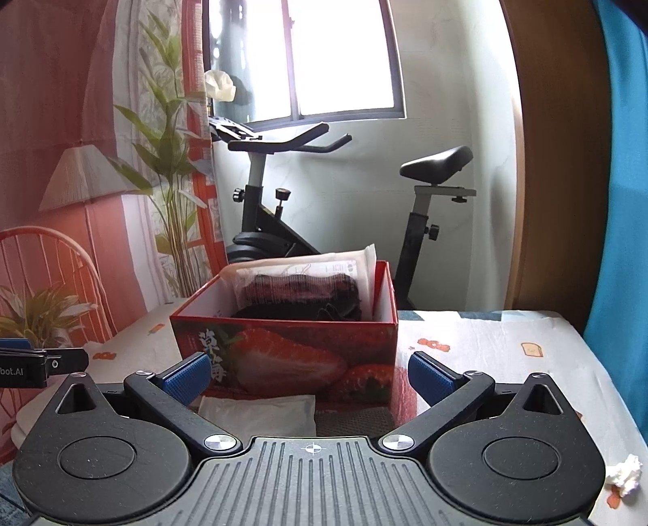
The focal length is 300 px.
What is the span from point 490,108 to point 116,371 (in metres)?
1.153

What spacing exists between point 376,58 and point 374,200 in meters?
0.702

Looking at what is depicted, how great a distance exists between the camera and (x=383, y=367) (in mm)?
351

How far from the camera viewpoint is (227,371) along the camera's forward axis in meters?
0.401

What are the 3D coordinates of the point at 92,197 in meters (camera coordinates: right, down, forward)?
(-0.464, -0.182, 0.506)

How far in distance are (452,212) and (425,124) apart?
37.5 cm

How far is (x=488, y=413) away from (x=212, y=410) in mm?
331

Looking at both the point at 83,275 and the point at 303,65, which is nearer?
the point at 83,275

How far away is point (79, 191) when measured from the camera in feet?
1.537

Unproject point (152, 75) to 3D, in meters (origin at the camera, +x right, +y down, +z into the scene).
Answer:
(-0.421, -0.557, 0.585)

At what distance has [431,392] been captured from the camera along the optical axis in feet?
0.345

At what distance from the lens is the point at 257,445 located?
0.183ft

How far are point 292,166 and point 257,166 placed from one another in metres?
0.287

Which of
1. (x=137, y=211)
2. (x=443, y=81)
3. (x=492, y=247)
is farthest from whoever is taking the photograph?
(x=443, y=81)

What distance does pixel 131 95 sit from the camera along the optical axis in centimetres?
54.0

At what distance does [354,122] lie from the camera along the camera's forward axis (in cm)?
110.1

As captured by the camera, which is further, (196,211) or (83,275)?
(196,211)

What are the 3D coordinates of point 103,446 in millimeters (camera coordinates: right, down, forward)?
(-44, 35, 46)

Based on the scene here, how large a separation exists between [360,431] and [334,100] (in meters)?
1.372

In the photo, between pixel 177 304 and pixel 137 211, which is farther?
pixel 177 304

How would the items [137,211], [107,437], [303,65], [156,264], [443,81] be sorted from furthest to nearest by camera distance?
[303,65], [443,81], [156,264], [137,211], [107,437]

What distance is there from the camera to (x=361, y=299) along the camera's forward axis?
513 millimetres

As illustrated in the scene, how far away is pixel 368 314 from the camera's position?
1.717ft
